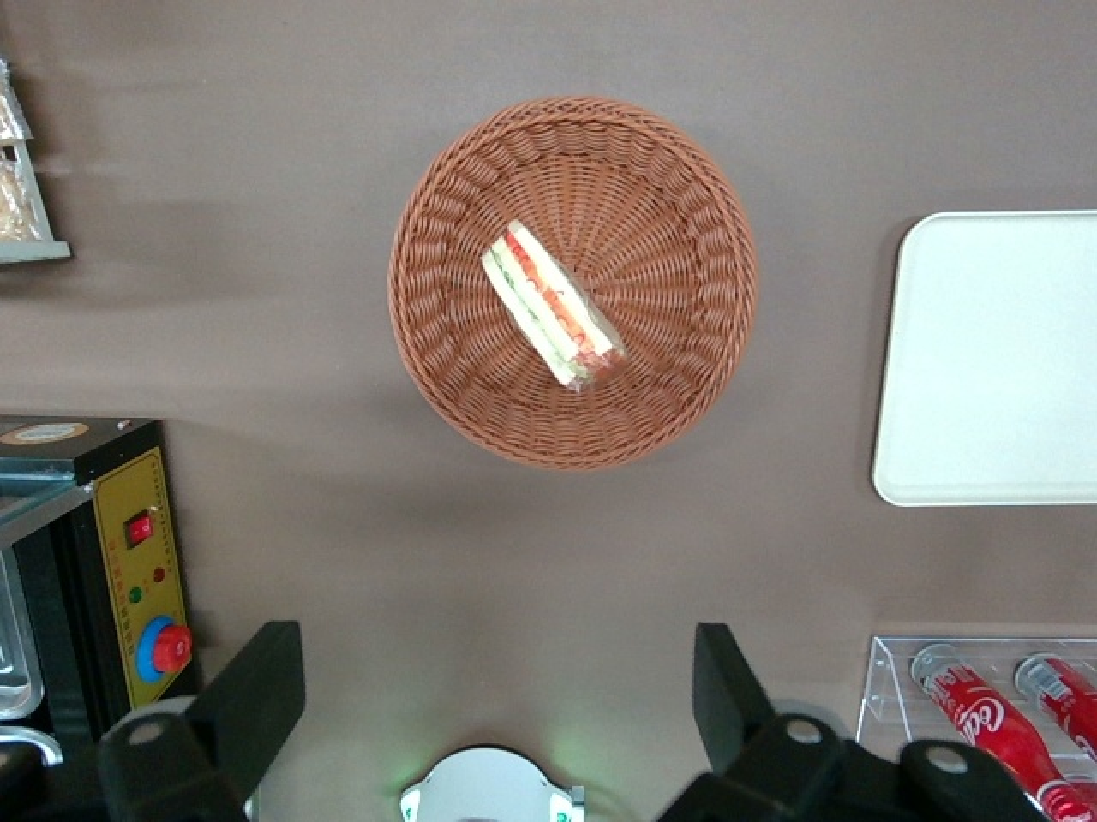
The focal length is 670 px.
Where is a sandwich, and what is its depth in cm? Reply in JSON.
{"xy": [549, 307], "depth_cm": 49.2}
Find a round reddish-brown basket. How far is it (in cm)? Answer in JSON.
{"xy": [449, 360], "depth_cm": 57.6}
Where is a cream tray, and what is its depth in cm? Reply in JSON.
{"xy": [995, 360], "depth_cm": 59.2}
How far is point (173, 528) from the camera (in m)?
0.646
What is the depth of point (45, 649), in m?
0.522
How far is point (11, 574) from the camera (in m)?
0.504
